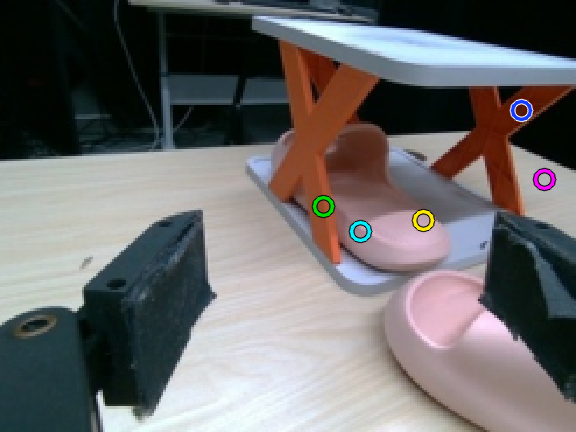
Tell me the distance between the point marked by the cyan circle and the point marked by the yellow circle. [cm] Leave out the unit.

5.8

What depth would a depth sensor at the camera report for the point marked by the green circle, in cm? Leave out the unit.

31.9

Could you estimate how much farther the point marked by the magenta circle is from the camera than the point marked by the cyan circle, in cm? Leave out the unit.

24.0

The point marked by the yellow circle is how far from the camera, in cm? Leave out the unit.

32.6

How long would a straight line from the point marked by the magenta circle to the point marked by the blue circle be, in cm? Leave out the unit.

22.5

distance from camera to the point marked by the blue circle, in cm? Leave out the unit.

38.7

